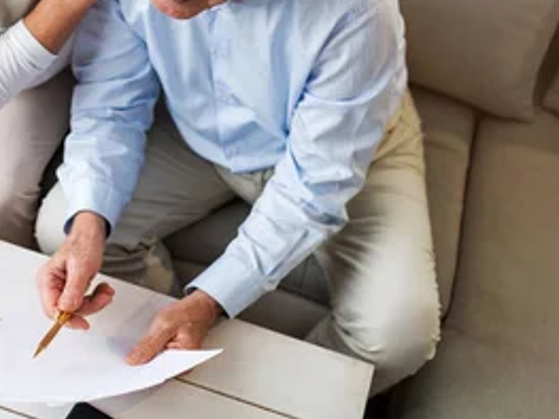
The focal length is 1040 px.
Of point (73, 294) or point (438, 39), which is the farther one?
point (438, 39)

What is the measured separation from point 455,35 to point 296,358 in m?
0.75

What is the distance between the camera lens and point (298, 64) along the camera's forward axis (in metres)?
1.49

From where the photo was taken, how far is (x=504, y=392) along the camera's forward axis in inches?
69.9

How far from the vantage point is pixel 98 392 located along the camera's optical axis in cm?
133

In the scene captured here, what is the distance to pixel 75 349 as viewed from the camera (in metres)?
1.40

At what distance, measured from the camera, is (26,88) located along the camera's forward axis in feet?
5.46

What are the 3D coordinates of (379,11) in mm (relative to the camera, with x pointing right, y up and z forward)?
(137, 271, 1425)

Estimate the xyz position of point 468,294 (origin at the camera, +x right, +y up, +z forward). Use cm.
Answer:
(33, -15, 187)

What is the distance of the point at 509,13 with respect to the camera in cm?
189

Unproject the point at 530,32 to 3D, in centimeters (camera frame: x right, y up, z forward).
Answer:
(46, 32, 193)

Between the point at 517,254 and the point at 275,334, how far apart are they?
2.01ft

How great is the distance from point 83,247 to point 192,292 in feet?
0.56

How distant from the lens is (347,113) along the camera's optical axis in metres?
1.51

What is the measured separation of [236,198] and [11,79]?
1.56ft

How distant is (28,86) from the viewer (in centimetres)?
162

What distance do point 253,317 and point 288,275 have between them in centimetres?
12

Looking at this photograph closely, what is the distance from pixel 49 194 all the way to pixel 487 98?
85 centimetres

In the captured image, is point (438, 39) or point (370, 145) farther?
point (438, 39)

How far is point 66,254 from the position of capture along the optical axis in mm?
1491

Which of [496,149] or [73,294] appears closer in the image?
[73,294]
